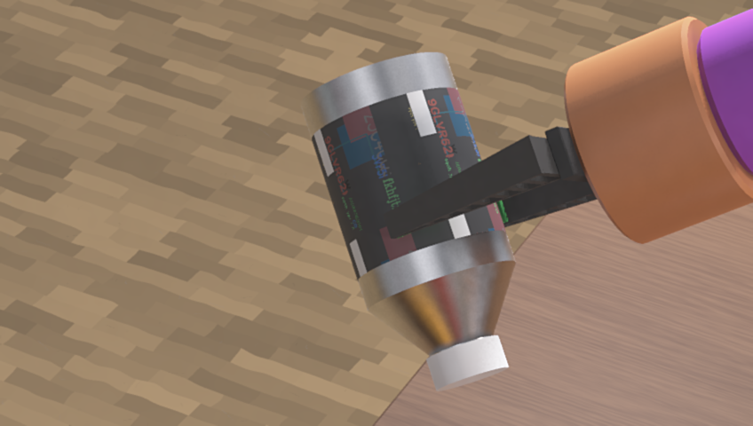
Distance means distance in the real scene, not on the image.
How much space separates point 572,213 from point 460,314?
26.8 cm

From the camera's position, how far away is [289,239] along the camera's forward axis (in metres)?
2.208

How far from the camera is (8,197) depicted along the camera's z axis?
2.259 metres

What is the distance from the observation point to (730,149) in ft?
2.818

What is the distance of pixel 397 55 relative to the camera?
8.097 ft

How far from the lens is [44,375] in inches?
80.58

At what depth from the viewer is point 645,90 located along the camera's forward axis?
85.8 centimetres

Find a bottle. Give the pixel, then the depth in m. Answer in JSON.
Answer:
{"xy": [389, 163], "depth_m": 0.906}

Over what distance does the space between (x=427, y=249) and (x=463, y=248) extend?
1.4 cm

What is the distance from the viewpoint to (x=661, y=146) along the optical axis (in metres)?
0.855

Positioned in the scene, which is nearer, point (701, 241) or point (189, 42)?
point (701, 241)

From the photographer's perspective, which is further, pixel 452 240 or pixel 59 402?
pixel 59 402

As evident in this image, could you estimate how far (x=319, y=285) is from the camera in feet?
7.061

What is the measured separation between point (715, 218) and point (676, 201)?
30.1 centimetres

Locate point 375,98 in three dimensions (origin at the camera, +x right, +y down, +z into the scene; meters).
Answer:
(-0.001, -0.045, 0.910)

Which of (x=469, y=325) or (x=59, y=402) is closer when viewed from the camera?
(x=469, y=325)

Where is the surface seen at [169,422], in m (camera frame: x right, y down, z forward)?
(-0.177, 0.179, 1.999)

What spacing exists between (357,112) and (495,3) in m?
1.660
